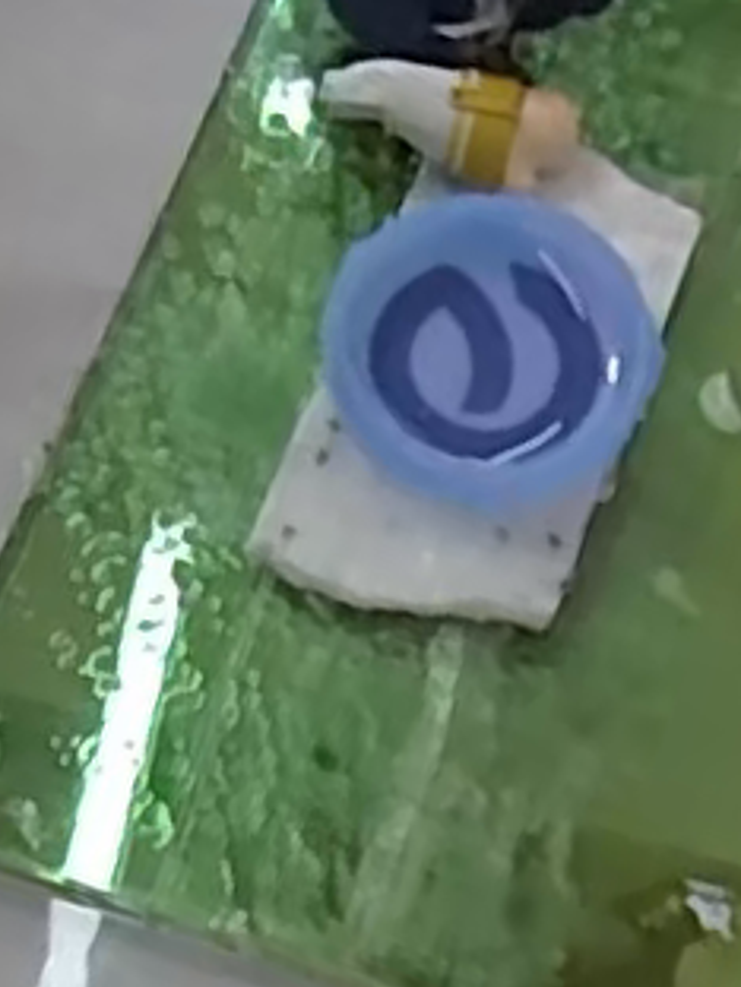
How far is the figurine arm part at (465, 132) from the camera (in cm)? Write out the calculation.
Edge pixels: (321, 81), (573, 156)
Actual span ≈ 2.3 cm
Span in the image = √((573 − 321)² + (156 − 81)²) = 263 px
Focal length ≈ 1800 px
Depth = focal length × actual span ÷ span in the image = 1800 × 2.3 ÷ 263 = 15.7 cm
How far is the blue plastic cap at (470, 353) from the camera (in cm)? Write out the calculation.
Edge pixels: (319, 347), (663, 347)
Actual span ≈ 2.9 cm
Span in the image = 663 − 319 = 344 px
Depth = focal length × actual span ÷ span in the image = 1800 × 2.9 ÷ 344 = 15.2 cm
